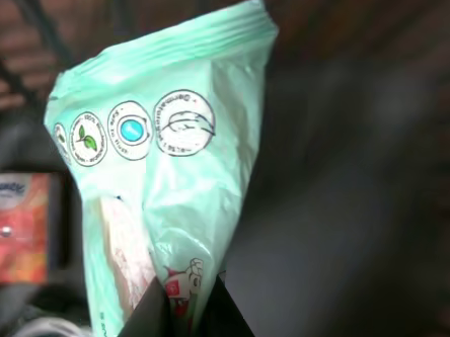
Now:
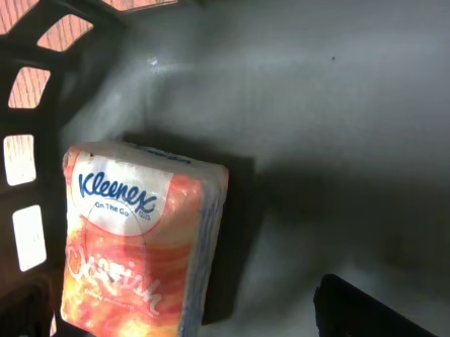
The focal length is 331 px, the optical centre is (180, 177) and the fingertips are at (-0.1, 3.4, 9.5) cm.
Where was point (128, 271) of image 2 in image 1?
[14, 225]
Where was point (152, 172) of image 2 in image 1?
[21, 174]
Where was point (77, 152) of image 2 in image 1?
out of view
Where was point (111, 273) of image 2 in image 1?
[2, 232]
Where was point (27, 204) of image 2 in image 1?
out of view
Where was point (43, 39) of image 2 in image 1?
out of view
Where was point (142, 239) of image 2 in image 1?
[19, 207]
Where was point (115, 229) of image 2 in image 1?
[2, 206]
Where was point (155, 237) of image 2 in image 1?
[26, 204]
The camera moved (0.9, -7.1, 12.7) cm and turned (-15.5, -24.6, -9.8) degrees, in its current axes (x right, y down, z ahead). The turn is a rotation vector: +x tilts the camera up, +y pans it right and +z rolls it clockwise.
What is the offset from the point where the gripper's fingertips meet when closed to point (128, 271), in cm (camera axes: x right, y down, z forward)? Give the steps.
Same point in image 1: (14, 225)
Lens distortion: small
With the camera's turn undone = (14, 225) rotated by (15.5, 24.6, 9.8) degrees = (170, 119)
Parallax in y = 119 - 271 = -152 px
Pixels from centre = 119 - 177 = -58 px
Depth = (focal length · move down - pixels from centre · move ahead) / parallax = (331 · (-7.1) - (-58) · 12.7) / (-152) = (-2350.1 - (-736.6)) / (-152) = -1613.5 / (-152) = 10.6 cm
Right of the camera = (x - centre x) · depth / focal length = (128 - 180) · 10.6 / 331 = -1.7 cm
Down from the camera = (y - centre y) · depth / focal length = (271 - 177) · 10.6 / 331 = 3.0 cm
Offset = (right, down, depth) - fingertips = (-1.7, 3.0, 10.6) - (-0.1, 3.4, 9.5) = (-1.6, -0.4, 1.1) cm
Is that point where the fingertips would close? maybe
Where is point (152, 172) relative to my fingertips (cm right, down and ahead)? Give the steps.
Same point in image 1: (21, 174)
Lens distortion: small
With the camera's turn undone = (21, 174) rotated by (15.5, 24.6, 9.8) degrees = (181, 72)
Parallax in y = 72 - 172 = -100 px
Pixels from centre = 72 - 177 = -105 px
Depth = (focal length · move down - pixels from centre · move ahead) / parallax = (331 · (-7.1) - (-105) · 12.7) / (-100) = (-2350.1 - (-1333.5)) / (-100) = -1016.6 / (-100) = 10.2 cm
Right of the camera = (x - centre x) · depth / focal length = (152 - 180) · 10.2 / 331 = -0.9 cm
Down from the camera = (y - centre y) · depth / focal length = (172 - 177) · 10.2 / 331 = -0.2 cm
Offset = (right, down, depth) - fingertips = (-0.9, -0.2, 10.2) - (-0.1, 3.4, 9.5) = (-0.8, -3.6, 0.7) cm
Is that point where the fingertips would close? no
